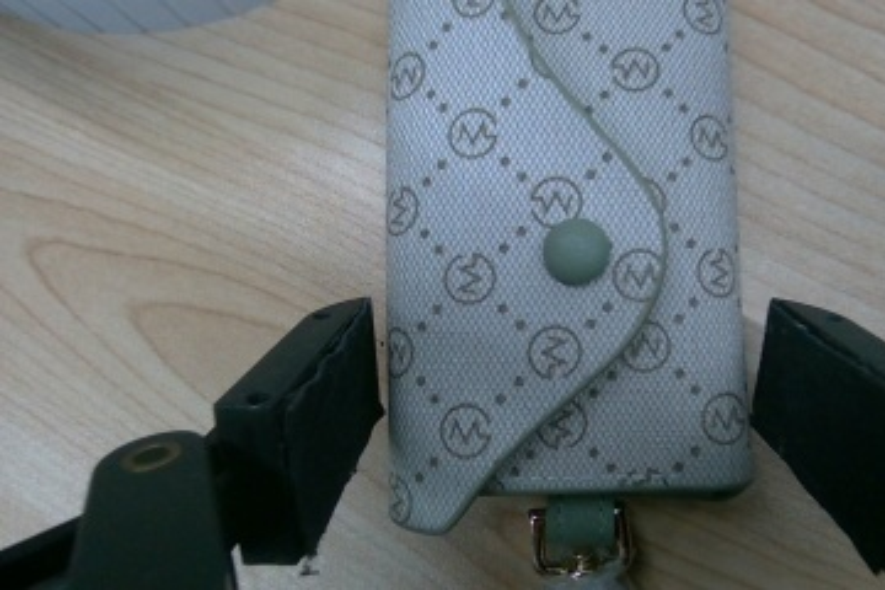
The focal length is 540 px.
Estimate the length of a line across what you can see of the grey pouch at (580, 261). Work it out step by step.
Actual size ≈ 5.2 cm
Edge pixels: (390, 267), (736, 257)
Apparent size = sqrt((736 - 390)^2 + (267 - 257)^2) = 346 px
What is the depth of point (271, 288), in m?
0.114
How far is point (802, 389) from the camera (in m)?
0.077
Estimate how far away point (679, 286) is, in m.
0.078
